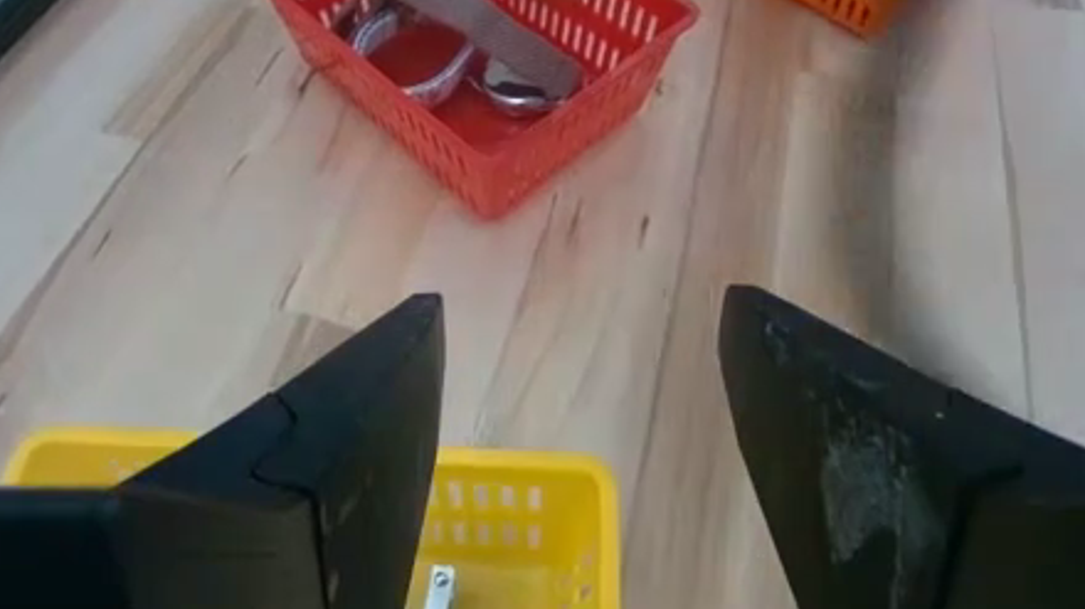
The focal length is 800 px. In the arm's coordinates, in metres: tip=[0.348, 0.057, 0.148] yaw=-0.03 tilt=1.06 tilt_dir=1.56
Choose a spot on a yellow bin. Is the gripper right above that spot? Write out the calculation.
Yellow bin: pixel (521, 514)
Spot straight below the gripper: (572, 569)
Gap right in the image ≈ -0.013 m
Gap up in the image ≈ 0.018 m
Image right, in the arm's axes = (cos(yaw), sin(yaw)) = (cos(-0.03), sin(-0.03)) = (1.000, -0.030)
Image up, in the arm's axes = (-sin(yaw), cos(yaw)) = (0.030, 1.000)
Move = gap right · image right + gap up · image up = -0.013 · (1.000, -0.030) + 0.018 · (0.030, 1.000) = (-0.012, 0.018) m
Goal = tip + move = (0.348, 0.057) + (-0.012, 0.018) = (0.336, 0.075) m
Length of the move = √((-0.012)² + 0.018²) = 0.022 m
Lined up (within 0.02 m)? 0.022 ≥ 0.02, so no
